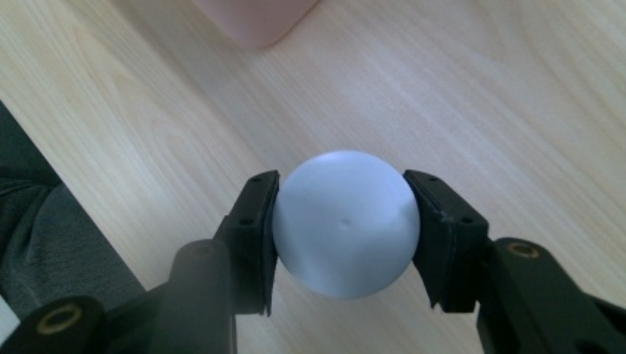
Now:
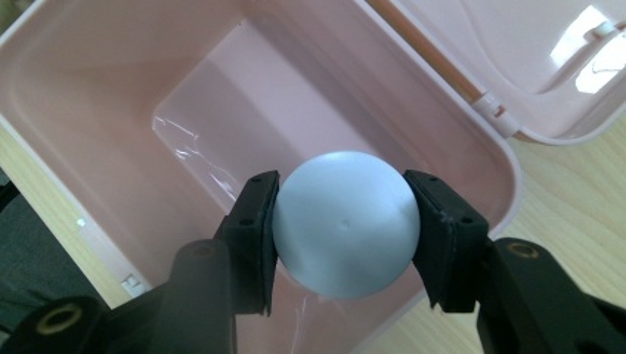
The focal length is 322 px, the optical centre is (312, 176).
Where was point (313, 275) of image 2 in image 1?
moved
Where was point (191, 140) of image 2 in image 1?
out of view
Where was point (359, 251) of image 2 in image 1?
moved
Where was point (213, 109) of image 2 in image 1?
out of view
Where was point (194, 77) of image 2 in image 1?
out of view
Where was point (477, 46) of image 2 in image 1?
out of view
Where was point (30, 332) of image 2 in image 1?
on the gripper
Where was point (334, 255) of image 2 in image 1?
moved
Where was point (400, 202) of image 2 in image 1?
moved
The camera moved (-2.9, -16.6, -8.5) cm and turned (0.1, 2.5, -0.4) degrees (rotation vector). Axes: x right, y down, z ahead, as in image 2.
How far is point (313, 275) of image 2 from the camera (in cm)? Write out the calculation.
Match in image 1: it moved, so can't triangulate
Estimated depth ≈ 8.4 cm
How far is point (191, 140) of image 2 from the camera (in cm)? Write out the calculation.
Match in image 1: out of view, so can't triangulate
Estimated depth ≈ 27.2 cm
